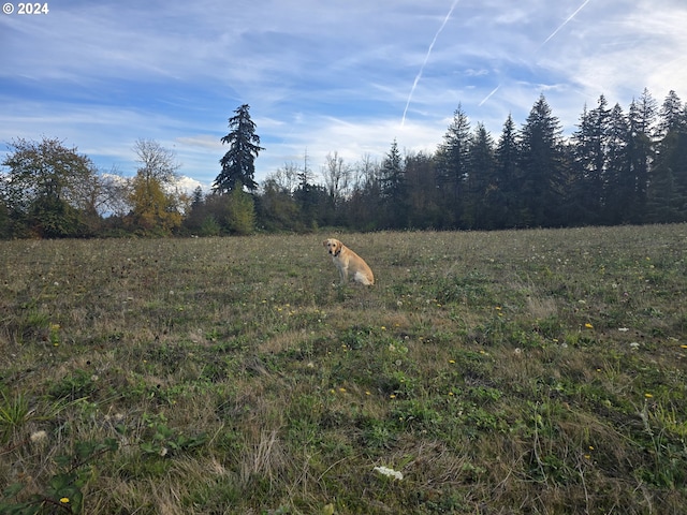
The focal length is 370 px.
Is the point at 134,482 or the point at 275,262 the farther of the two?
the point at 275,262

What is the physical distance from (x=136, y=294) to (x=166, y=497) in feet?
22.8

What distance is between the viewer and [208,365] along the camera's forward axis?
4.54m

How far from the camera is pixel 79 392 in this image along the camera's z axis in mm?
3812

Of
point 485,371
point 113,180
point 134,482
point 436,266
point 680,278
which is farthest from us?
point 113,180

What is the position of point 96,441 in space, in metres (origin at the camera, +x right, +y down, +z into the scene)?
(-1.88, 1.40, 2.82)

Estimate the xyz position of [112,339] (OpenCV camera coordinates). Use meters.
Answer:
(-3.40, 1.21, 5.46)

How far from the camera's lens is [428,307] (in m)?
7.05

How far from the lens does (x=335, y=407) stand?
11.6 ft

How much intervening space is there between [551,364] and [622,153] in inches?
1894

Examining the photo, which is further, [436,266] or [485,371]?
[436,266]

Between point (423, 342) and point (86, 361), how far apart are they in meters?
4.34

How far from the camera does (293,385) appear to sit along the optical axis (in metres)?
3.97

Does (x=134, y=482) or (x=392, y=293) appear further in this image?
(x=392, y=293)

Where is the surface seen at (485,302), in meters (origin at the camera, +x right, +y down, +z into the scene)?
(2.82, 0.88, 7.36)

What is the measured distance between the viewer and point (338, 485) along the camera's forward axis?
2562 mm

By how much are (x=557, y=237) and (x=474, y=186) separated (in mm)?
30939

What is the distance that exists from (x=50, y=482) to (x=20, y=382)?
7.75ft

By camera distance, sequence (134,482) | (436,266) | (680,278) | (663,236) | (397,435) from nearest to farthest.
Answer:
1. (134,482)
2. (397,435)
3. (680,278)
4. (436,266)
5. (663,236)

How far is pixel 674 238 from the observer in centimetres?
1473

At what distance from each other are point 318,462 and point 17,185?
3540cm

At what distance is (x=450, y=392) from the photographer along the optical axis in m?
3.78

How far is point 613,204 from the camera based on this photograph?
132 feet
